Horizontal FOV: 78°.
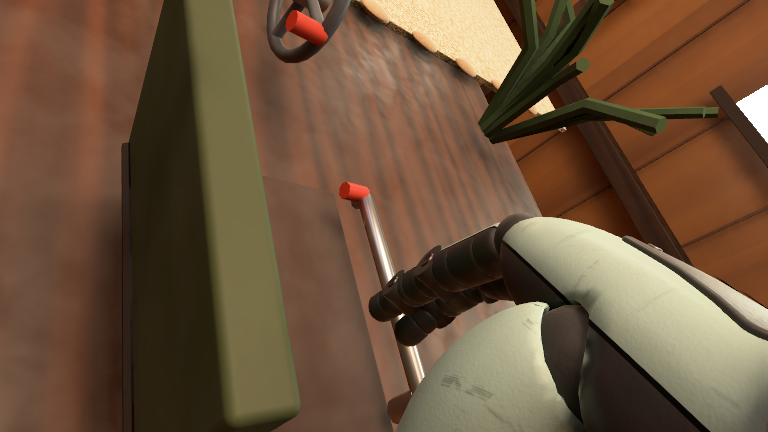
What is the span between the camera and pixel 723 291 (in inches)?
2.62

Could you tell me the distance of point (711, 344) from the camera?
5.7 cm

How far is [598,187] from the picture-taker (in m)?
2.484

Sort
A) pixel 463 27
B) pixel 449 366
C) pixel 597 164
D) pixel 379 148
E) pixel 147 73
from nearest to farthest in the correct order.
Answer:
1. pixel 449 366
2. pixel 147 73
3. pixel 379 148
4. pixel 463 27
5. pixel 597 164

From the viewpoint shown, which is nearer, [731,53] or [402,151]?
[402,151]

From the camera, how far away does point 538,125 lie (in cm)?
65.7

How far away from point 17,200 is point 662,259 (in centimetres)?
30.5

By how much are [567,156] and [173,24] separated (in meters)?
2.703

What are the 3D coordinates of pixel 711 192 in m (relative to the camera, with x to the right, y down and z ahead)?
(1.461, -0.105, 2.120)

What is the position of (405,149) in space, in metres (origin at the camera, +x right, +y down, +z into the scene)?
(0.026, -0.082, 0.584)

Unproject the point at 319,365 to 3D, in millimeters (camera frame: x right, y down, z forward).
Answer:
(-37, 86, 273)

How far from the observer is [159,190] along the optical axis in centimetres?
17.6

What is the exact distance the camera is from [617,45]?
99.54 inches

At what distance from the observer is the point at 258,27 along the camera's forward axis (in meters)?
0.505

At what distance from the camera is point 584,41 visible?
582mm

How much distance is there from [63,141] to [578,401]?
1.071ft

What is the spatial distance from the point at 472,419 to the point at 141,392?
6.04 inches

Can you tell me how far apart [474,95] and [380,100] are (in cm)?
31.7

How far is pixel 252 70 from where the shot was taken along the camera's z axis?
0.459 metres

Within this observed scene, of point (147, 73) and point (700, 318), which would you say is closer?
point (700, 318)

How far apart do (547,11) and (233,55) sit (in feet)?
10.274

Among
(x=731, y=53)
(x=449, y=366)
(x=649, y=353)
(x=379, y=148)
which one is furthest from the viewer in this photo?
(x=731, y=53)

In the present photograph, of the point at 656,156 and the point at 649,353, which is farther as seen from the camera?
the point at 656,156
